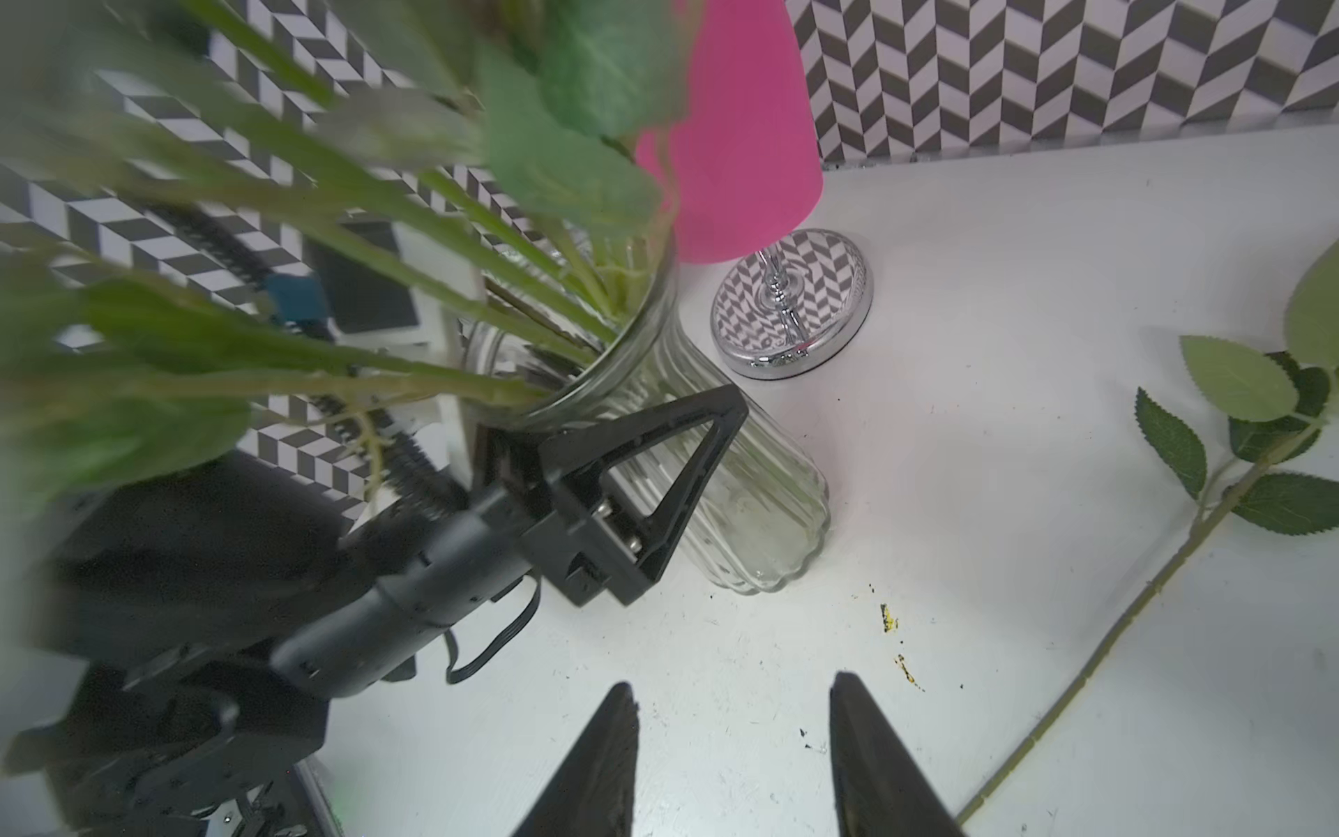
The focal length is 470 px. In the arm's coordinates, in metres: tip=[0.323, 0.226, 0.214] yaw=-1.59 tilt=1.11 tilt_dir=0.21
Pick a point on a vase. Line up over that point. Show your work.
Vase: pixel (755, 533)
Where the gripper would land: (846, 743)
Offset right in the image: about -0.024 m
Offset up in the image: about 0.091 m
Image right, in the arm's axes = (cos(yaw), sin(yaw)) = (cos(-1.59), sin(-1.59)) = (-0.019, -1.000)
Image up, in the arm's axes = (-sin(yaw), cos(yaw)) = (1.000, -0.019)
Move = offset right * image right + offset up * image up = -0.024 * (-0.019, -1.000) + 0.091 * (1.000, -0.019) = (0.091, 0.022) m
New position = tip + move = (0.323, 0.226) + (0.091, 0.022) = (0.414, 0.248) m
Length of the move = sqrt(0.091^2 + 0.022^2) = 0.094 m
Lined up before moving (within 0.02 m)? 0.094 >= 0.02, so no
